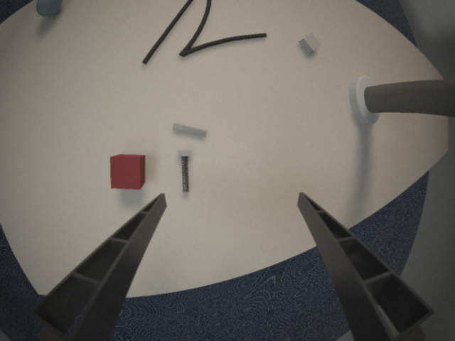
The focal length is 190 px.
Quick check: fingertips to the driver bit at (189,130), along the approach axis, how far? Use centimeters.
Roughly 9.2 centimeters
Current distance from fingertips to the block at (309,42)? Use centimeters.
Roughly 25.0 centimeters
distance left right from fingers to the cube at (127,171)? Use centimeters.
Left: 9.9 centimeters
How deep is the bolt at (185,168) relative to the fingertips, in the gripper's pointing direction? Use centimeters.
Roughly 8.0 centimeters
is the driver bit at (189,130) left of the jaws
Yep
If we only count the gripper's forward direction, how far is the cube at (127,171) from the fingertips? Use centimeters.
Roughly 4.4 centimeters
